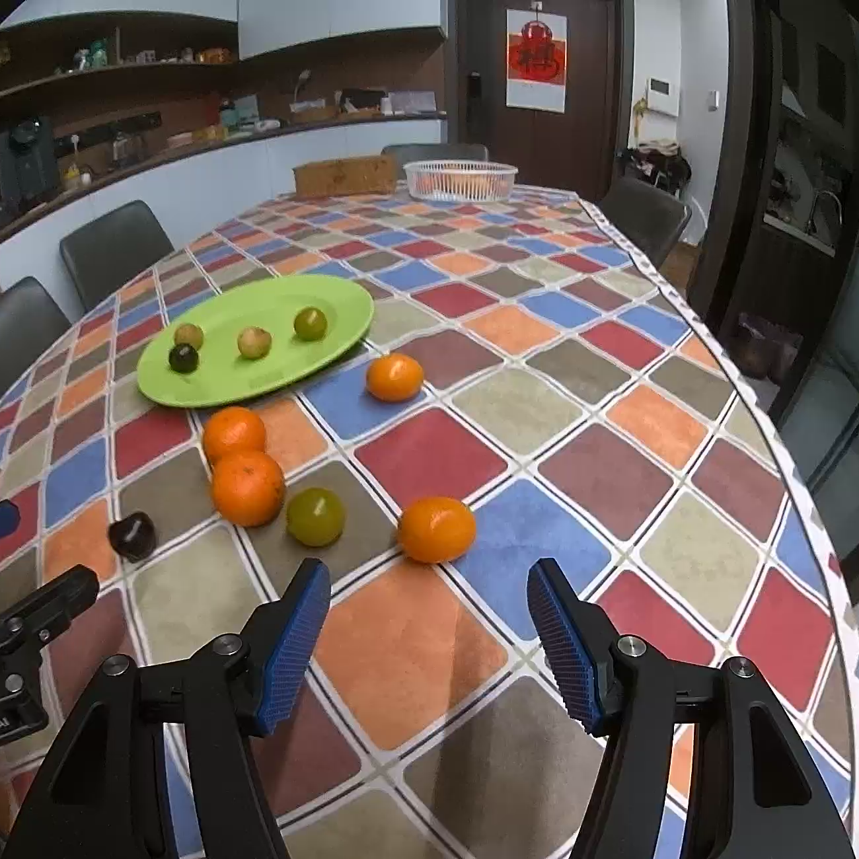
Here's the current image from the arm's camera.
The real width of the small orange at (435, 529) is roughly 3.4 centimetres.
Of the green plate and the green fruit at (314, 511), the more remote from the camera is the green plate.
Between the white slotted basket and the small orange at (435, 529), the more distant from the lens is the white slotted basket.
